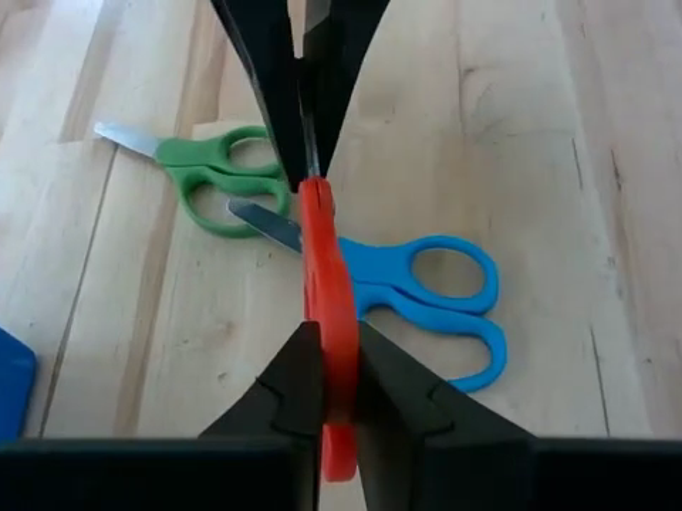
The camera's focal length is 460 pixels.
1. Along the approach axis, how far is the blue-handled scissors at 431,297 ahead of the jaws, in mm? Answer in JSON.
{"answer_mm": 54}
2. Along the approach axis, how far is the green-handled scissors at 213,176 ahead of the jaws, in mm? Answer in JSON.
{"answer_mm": 119}
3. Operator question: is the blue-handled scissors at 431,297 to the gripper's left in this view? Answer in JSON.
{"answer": false}
